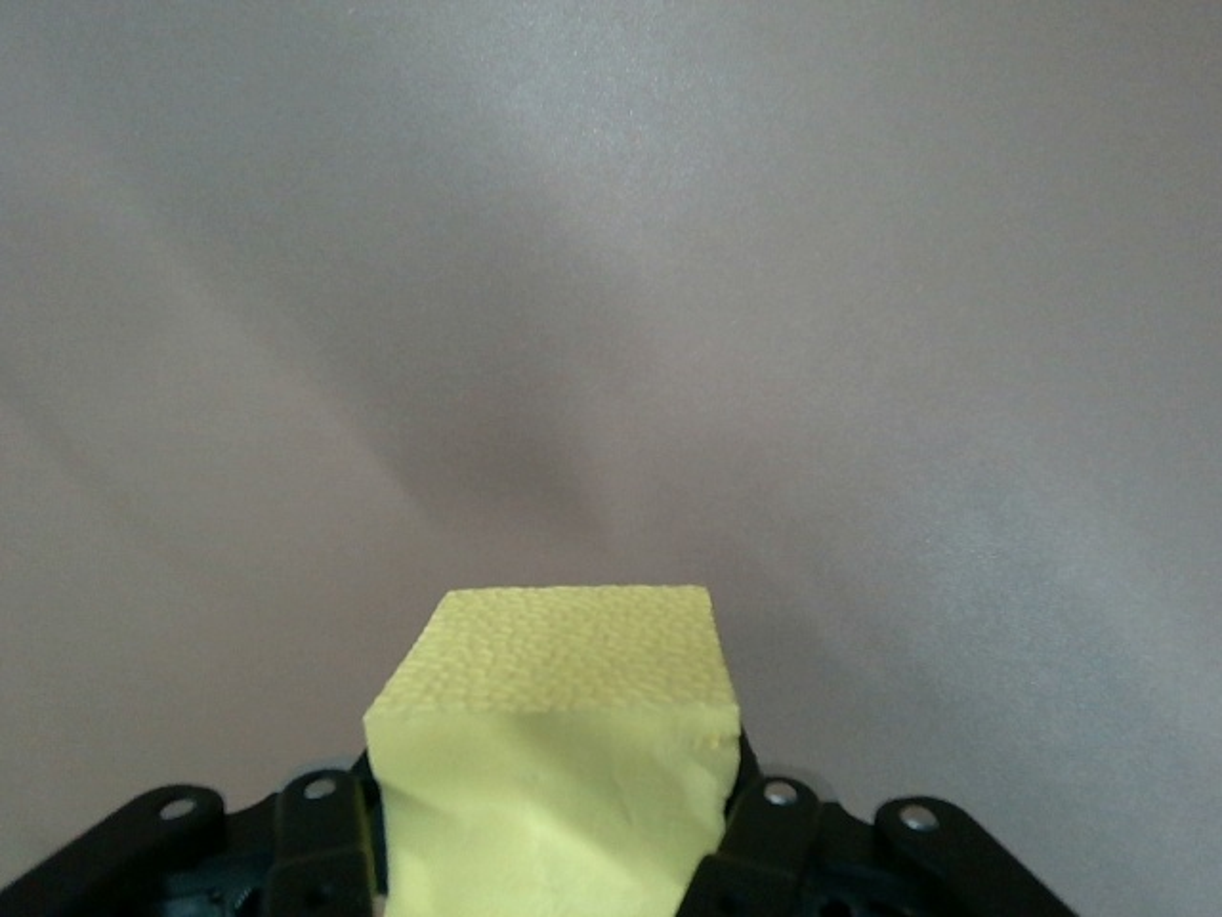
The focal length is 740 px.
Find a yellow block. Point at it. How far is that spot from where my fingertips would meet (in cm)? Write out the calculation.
Where the fingertips would meet: at (570, 746), depth ≈ 16.4 cm
Yellow block: at (554, 726), depth ≈ 11.4 cm
Forward = object depth - fingertip depth = 11.4 - 16.4 = -5.0 cm
Right of the fingertips ≈ 0.1 cm
Down from the fingertips ≈ -2.2 cm
Straight-line distance = √(forward² + right² + down²) = √((-5.0)² + 0.1² + (-2.2)²) = 5.5 cm
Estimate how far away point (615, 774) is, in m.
0.115
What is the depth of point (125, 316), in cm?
29.3
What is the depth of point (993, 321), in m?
0.247
